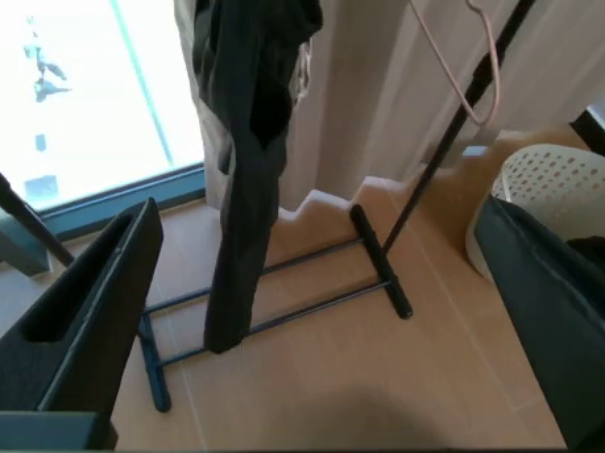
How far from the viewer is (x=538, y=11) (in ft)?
3.241

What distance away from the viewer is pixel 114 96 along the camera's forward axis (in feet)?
3.636

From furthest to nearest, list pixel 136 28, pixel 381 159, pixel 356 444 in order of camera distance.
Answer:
1. pixel 381 159
2. pixel 356 444
3. pixel 136 28

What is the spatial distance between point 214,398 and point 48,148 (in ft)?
2.718

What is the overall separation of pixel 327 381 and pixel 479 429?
43.6cm

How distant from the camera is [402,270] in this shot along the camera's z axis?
138.5 cm

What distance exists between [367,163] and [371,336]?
528 millimetres

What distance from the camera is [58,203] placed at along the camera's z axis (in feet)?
4.424

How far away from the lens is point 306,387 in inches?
47.42

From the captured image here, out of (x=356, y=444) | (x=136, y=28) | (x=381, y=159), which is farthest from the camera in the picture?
(x=381, y=159)

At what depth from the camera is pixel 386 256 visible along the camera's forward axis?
1.402 m

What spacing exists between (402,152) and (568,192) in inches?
20.95

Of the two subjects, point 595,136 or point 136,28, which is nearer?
point 136,28

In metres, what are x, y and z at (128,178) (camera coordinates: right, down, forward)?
(-0.572, -0.159, 1.399)

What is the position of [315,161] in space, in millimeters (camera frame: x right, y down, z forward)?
(40, -196, 1291)

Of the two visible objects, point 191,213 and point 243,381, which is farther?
point 191,213

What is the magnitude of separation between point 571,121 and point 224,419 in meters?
1.625

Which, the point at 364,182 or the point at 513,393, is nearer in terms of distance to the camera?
the point at 513,393

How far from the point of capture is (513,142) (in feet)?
5.409

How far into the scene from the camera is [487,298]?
1.363 m

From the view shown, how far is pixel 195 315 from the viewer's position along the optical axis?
49.99 inches

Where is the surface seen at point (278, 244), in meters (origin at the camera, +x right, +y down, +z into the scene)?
(-0.076, 0.057, 1.389)

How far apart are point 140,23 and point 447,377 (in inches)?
48.33
